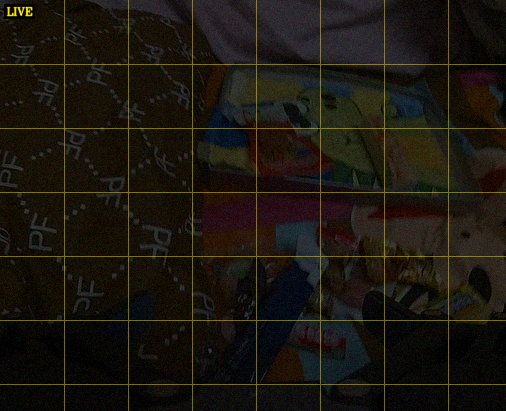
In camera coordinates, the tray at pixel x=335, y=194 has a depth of 350 millimetres.
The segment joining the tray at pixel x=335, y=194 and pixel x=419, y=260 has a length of 124 millimetres.
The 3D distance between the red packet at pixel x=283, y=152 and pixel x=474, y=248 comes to 263 millimetres.
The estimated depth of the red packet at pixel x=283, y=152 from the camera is 370 millimetres.
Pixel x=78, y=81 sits 309 millimetres from the camera.
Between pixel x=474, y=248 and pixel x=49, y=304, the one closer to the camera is pixel x=49, y=304.
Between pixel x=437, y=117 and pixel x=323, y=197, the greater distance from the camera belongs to pixel x=437, y=117.
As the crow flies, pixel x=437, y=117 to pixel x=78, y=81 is 529 millimetres.
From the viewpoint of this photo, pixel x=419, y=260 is 330 millimetres away.
